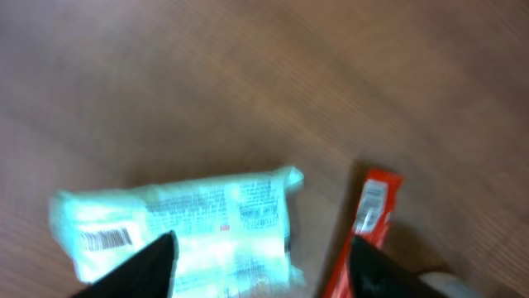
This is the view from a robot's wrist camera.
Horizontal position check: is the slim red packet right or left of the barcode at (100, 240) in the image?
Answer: right
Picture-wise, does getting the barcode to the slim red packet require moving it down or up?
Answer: up
